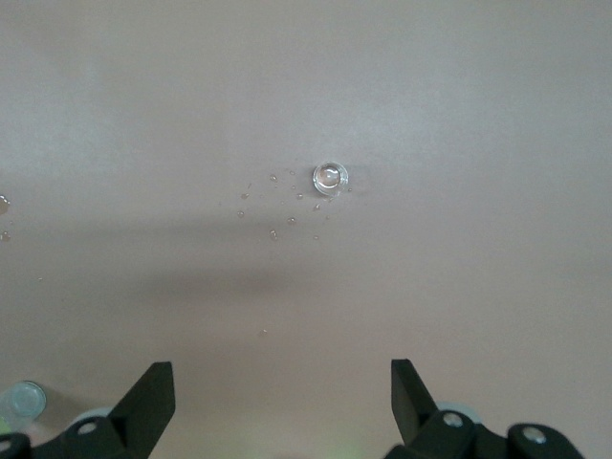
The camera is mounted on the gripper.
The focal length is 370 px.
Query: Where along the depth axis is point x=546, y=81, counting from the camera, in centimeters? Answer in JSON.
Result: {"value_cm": 58.1}
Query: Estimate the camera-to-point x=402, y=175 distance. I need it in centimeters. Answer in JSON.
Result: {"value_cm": 60.5}
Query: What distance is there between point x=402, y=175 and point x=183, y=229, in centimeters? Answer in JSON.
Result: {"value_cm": 37.4}
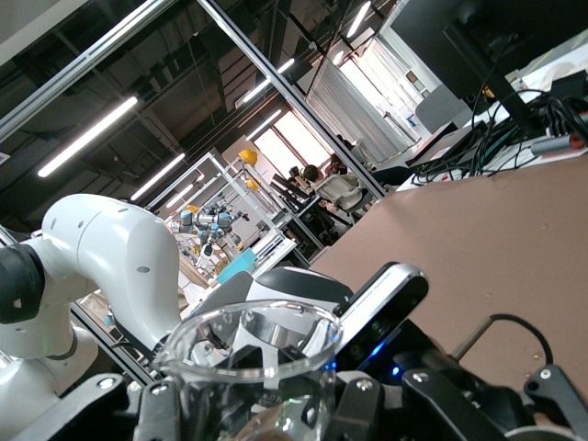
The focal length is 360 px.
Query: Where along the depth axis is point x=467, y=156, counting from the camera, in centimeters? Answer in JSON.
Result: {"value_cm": 97.7}
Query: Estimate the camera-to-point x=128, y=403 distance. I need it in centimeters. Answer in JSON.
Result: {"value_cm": 10.3}
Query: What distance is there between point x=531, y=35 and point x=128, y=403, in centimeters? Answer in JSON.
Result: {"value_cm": 97.8}
